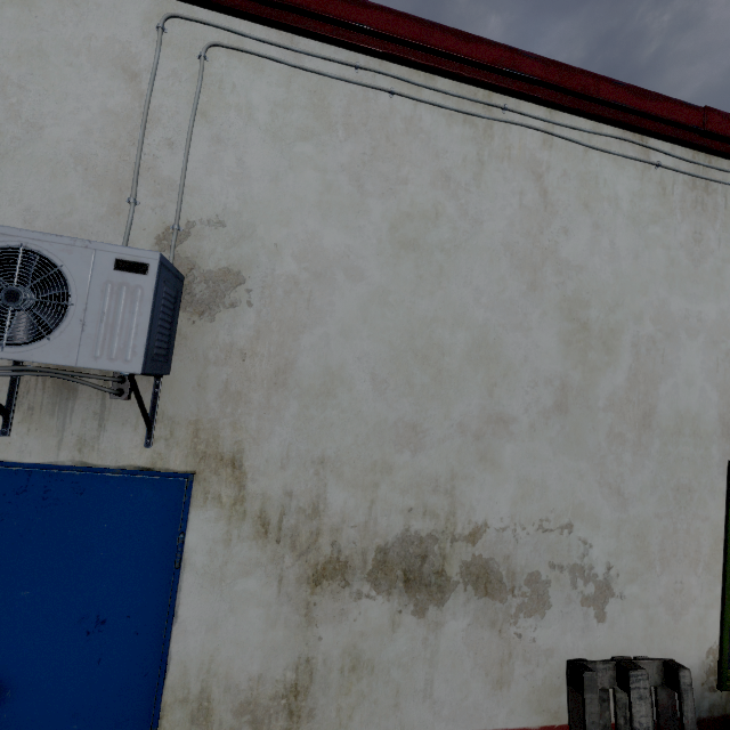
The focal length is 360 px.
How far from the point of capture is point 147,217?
1.98 m

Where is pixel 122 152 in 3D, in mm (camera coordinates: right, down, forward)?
(-1308, -1148, 1970)

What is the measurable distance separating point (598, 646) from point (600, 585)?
38 centimetres

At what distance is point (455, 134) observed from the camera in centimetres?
236

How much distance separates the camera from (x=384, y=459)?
2.17 m

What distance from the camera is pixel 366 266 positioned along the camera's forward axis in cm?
220

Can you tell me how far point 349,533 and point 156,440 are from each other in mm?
1179

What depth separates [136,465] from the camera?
1.92m

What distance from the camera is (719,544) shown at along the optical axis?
103 inches

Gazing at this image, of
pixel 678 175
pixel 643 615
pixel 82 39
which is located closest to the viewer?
pixel 82 39

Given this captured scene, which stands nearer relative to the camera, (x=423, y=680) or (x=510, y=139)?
(x=423, y=680)

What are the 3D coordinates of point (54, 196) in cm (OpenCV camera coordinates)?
(-162, -87, 190)

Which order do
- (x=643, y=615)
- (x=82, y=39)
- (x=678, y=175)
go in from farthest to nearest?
1. (x=678, y=175)
2. (x=643, y=615)
3. (x=82, y=39)

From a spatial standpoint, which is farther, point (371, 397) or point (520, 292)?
point (520, 292)

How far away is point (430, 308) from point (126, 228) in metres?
1.75

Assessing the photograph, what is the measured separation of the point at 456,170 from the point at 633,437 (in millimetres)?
2160

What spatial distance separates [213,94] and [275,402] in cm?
178

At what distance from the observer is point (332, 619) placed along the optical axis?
2.07 meters

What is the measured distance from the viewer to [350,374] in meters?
2.15

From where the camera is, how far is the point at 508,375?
2.35 metres

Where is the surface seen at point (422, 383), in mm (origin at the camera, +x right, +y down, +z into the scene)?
(353, 115, 2236)

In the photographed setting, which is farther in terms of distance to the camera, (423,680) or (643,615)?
(643,615)

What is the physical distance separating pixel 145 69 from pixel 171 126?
34 cm
